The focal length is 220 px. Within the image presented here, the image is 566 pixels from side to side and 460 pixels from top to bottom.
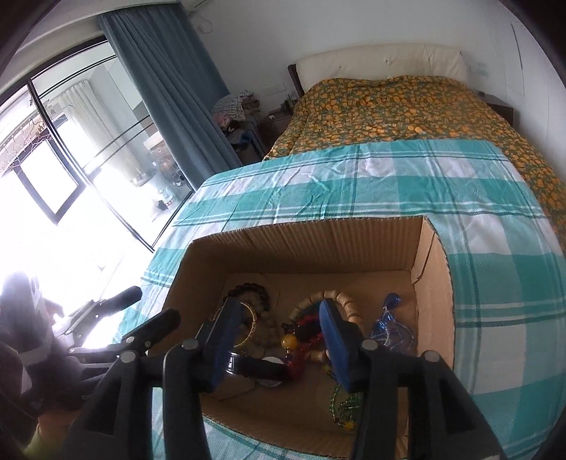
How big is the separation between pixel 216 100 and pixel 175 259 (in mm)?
2316

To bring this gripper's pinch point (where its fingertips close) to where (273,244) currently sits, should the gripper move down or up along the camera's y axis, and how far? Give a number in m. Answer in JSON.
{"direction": "up", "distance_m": 0.037}

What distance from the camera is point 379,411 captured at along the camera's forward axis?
44 millimetres

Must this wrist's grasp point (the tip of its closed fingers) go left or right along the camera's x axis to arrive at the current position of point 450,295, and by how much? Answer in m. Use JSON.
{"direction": "right", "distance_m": 0.122}

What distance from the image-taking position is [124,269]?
2034 mm

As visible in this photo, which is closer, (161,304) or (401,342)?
(401,342)

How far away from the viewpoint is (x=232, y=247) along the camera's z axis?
0.281m

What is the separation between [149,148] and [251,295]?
2819 millimetres

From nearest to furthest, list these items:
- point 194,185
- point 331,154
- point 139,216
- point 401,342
point 401,342 → point 331,154 → point 194,185 → point 139,216

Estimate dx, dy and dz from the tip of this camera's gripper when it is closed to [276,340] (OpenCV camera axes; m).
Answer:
(-0.004, 0.078, 0.116)

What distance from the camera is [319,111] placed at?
4.938ft

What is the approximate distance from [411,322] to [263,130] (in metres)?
2.389

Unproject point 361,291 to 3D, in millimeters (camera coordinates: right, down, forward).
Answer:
(99, 56, 243)

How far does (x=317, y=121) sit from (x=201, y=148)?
3.105ft

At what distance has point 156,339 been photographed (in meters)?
0.131

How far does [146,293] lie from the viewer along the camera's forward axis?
1.382 feet

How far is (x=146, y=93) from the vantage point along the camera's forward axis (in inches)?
44.30

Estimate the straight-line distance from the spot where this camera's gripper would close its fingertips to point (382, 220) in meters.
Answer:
0.126

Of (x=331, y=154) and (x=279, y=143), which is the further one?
(x=279, y=143)

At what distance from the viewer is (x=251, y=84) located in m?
1.929

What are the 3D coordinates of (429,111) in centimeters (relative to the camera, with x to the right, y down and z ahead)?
(105.1, -93.2, 102.1)

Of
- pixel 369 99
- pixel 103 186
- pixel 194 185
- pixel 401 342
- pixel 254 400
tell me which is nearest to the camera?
pixel 401 342

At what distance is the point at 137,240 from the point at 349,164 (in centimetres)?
166.8

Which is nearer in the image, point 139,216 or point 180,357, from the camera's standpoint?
point 180,357

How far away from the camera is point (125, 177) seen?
7.697 ft

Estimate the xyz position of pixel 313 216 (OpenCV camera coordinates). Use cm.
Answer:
(5.9, -4.9, 36.6)

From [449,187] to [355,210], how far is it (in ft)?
0.606
